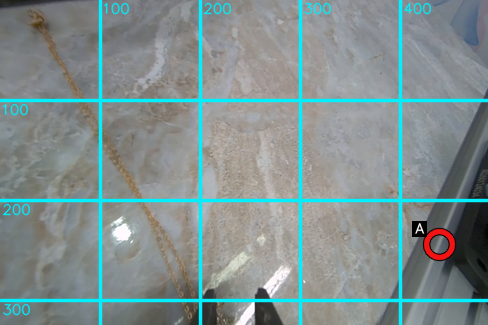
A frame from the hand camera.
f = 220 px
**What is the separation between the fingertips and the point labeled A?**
17.9 cm

